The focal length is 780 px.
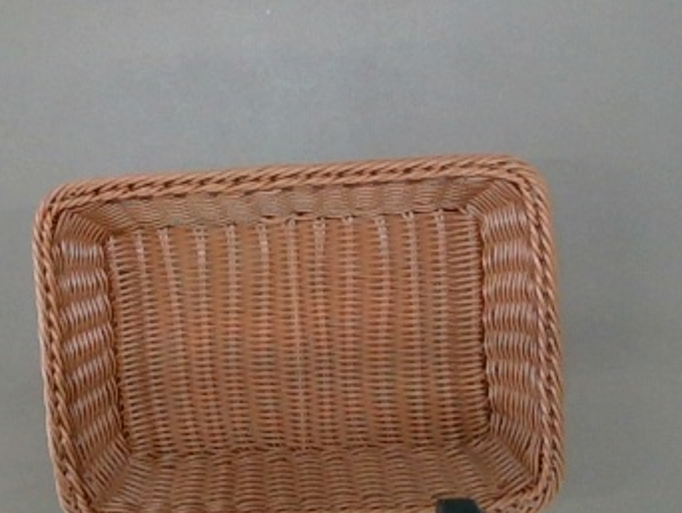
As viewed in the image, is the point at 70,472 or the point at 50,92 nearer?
the point at 70,472

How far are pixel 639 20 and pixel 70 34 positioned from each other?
1.366 ft

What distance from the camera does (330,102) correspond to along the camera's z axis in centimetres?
56.9

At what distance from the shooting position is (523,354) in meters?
0.548

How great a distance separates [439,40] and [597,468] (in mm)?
338

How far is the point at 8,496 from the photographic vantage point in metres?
0.584

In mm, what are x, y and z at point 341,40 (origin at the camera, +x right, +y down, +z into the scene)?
(0, -158, 565)

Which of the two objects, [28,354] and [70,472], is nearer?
[70,472]

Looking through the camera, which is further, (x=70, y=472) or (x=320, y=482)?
(x=320, y=482)

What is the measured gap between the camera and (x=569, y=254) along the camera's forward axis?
0.588 meters

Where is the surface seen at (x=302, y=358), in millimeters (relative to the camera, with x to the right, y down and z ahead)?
(-30, 76, 581)

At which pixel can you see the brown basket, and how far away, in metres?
(292, 184), 0.513 metres

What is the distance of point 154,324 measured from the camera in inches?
22.52

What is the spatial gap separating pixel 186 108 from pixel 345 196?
0.137 m

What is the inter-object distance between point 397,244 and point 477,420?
0.143 metres

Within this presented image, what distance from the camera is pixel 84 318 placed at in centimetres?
53.7

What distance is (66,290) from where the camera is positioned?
519mm

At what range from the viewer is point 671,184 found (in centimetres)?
58.7
